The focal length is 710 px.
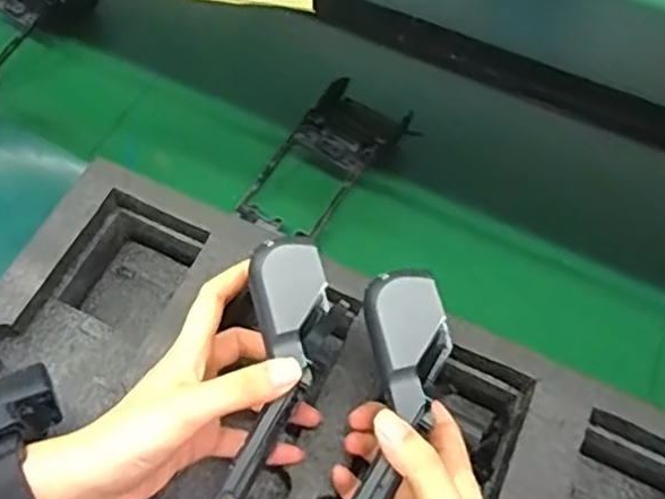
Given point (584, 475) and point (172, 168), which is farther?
point (172, 168)

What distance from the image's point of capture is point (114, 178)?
0.497 metres

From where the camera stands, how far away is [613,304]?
600 mm

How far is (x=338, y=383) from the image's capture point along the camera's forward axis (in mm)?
443

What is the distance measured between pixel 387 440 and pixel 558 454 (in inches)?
5.87

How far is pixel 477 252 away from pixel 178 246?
0.842ft

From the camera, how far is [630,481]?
0.509 meters

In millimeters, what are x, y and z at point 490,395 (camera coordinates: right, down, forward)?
(103, 98, 496)

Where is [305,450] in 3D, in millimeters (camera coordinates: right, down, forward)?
(-18, 120, 425)

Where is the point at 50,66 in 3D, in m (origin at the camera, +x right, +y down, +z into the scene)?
(-0.283, -0.184, 0.671)

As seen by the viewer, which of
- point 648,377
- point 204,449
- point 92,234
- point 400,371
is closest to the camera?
point 400,371

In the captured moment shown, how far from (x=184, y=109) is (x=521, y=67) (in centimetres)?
33.6

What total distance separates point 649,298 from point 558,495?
22.8 centimetres

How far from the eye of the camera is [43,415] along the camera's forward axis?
37.5 centimetres

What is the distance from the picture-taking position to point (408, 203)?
62.1 cm

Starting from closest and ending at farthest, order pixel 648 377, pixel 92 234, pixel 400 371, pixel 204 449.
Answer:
pixel 400 371 → pixel 204 449 → pixel 92 234 → pixel 648 377

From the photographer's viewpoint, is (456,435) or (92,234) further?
(92,234)

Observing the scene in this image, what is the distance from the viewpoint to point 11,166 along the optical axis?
58.7 cm

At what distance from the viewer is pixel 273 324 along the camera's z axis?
0.367 metres

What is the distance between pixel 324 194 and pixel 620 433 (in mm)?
288

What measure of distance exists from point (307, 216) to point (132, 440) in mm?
304

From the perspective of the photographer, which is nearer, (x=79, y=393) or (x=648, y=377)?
(x=79, y=393)

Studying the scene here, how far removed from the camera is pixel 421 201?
623mm
